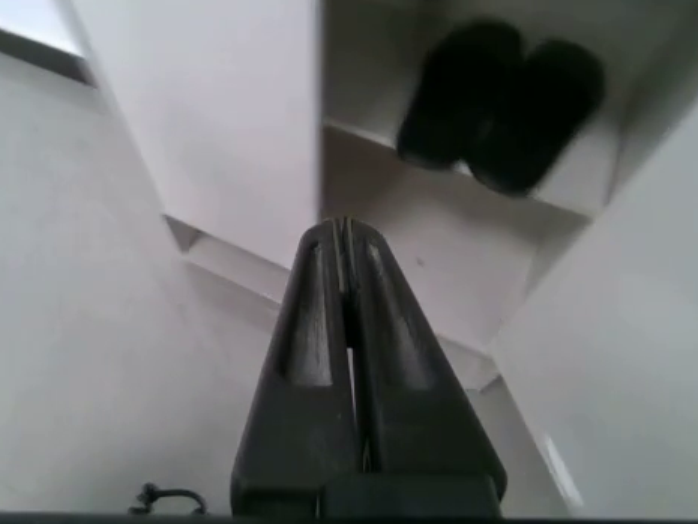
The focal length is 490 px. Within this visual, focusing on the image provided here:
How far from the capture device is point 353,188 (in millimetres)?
775

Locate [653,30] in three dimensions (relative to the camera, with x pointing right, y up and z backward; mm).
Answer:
(304, 233, -519)

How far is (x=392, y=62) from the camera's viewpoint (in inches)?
22.87

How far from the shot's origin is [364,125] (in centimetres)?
53.4

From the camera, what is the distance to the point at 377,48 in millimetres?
591

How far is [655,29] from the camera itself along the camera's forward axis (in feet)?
1.698

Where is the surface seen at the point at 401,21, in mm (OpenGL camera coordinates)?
(62, 290, -599)

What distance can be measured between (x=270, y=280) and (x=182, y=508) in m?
0.373

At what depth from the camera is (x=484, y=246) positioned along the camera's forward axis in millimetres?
722

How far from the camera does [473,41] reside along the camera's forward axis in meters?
0.542

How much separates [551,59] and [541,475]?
1.769 ft

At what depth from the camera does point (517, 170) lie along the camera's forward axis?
481mm

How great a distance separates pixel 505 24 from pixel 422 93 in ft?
0.439

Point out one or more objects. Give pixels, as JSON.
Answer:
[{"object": "cabinet shelf", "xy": [587, 180]}]
